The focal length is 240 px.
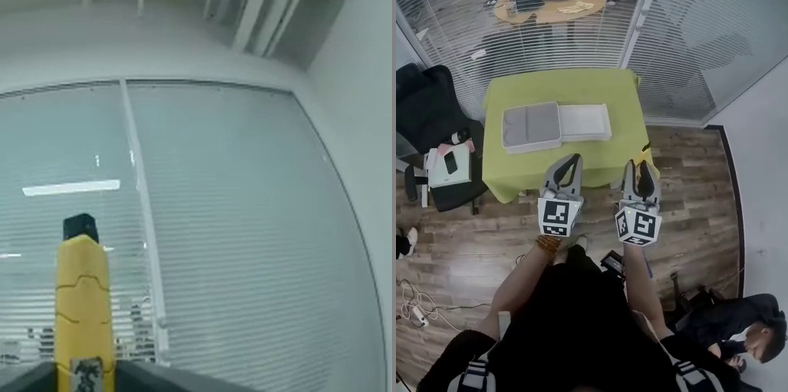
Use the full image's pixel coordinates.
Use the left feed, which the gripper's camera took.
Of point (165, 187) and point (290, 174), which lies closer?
point (165, 187)

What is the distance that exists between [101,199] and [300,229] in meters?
0.837

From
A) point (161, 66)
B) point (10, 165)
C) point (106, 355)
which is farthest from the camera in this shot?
point (161, 66)

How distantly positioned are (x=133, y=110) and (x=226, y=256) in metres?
0.768

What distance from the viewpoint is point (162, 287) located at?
781 mm

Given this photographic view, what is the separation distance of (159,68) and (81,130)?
0.639m

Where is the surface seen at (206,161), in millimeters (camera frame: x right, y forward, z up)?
(46, 1111, 148)

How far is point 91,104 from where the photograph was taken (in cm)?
110.3

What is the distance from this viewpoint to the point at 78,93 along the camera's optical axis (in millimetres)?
1124

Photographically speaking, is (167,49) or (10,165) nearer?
(10,165)

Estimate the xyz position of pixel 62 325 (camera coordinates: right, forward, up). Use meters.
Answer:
(-0.055, 0.086, -0.057)

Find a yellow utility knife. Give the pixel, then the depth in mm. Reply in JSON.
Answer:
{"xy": [83, 382], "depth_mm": 76}

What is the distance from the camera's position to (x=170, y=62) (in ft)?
4.719

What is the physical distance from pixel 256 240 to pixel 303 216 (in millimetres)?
295

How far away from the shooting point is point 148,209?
0.897 metres

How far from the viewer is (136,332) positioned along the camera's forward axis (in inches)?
27.05

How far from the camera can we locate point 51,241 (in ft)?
2.389

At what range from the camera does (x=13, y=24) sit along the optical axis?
136.1 centimetres
